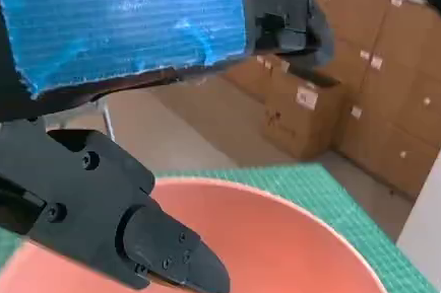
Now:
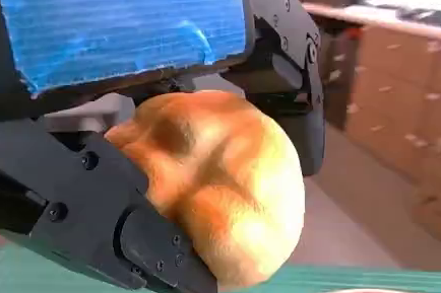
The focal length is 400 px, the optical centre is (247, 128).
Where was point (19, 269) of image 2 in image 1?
out of view
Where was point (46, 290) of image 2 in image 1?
out of view
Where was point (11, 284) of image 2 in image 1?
out of view
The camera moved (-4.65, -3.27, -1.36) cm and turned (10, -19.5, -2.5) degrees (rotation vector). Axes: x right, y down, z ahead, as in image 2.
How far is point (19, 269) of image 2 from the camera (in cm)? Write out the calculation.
In image 1: out of view, so can't triangulate
Depth by eye: about 39.9 cm
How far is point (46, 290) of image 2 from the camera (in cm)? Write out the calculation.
In image 1: out of view, so can't triangulate
Depth by eye: about 37.6 cm
